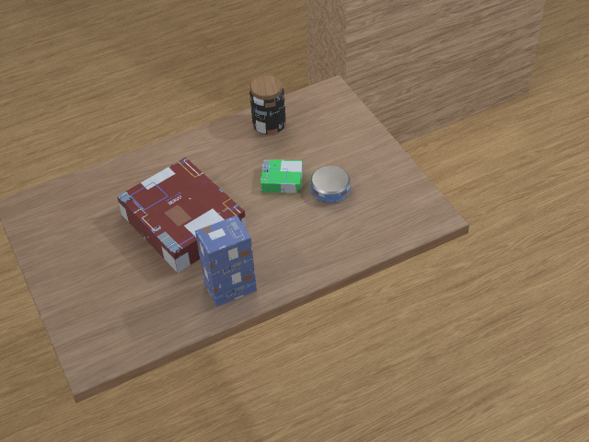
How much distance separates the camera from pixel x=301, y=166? 2.10 m
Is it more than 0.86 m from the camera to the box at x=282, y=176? Yes
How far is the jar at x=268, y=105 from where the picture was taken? 2.14 m
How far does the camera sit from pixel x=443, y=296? 2.93 m
